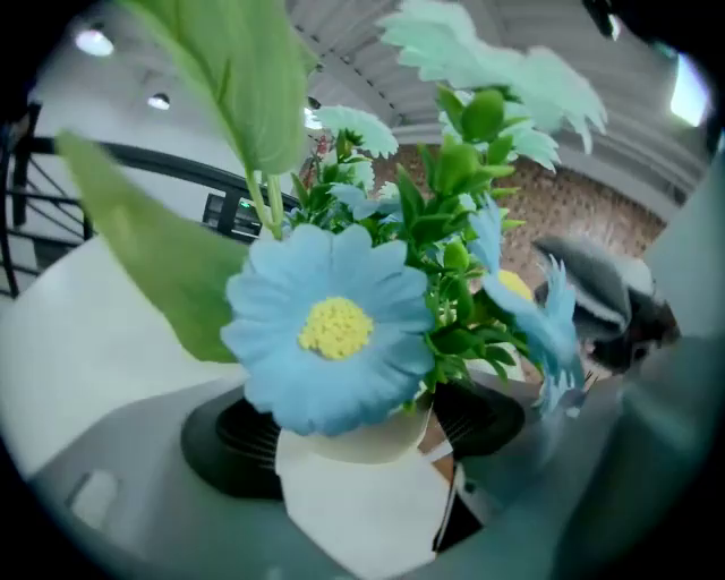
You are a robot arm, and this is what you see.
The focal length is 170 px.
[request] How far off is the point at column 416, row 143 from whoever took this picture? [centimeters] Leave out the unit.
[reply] 183.4
